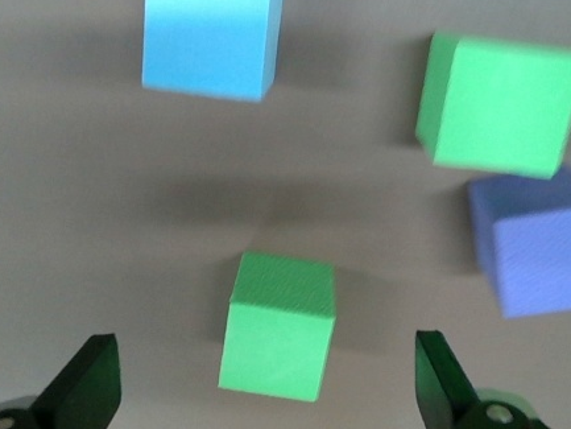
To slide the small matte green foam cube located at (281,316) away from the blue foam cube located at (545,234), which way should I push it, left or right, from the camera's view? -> Left.
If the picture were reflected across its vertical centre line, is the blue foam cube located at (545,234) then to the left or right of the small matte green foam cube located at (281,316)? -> Left.
